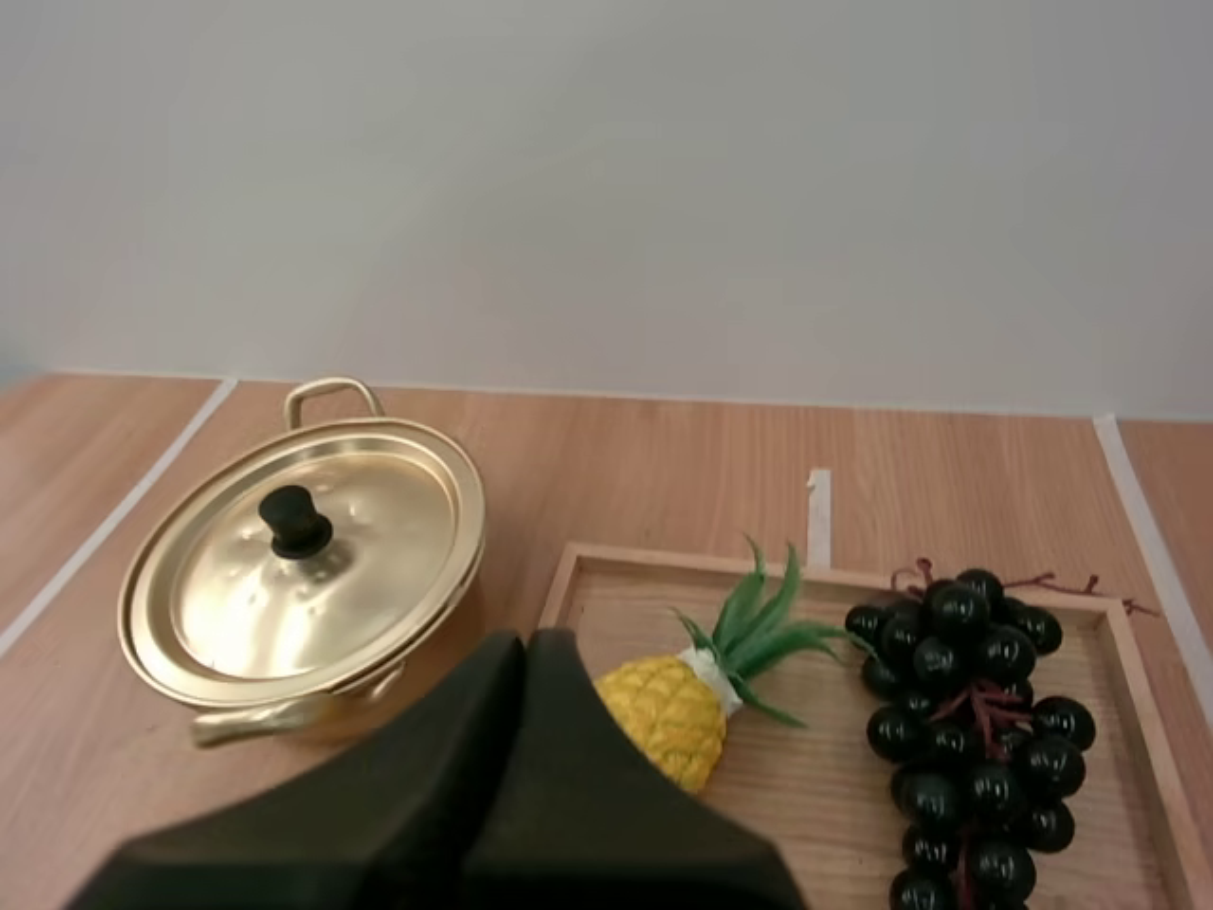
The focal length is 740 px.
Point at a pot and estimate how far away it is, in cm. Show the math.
Pixel: (300, 598)
Endpoints: (194, 707), (458, 443)
Size in the image = sqrt((458 - 194)^2 + (707 - 443)^2) = 373 px
Actual size ≈ 16.3 cm
Depth = focal length * actual size / size in the image = 740 * 16.3 / 373 = 32.3 cm
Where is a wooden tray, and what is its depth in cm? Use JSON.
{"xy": [810, 787], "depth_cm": 30.0}
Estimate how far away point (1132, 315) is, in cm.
39.2
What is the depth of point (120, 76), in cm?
41.0
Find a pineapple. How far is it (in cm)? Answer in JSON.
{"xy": [671, 702], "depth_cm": 27.3}
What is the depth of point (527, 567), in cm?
41.1
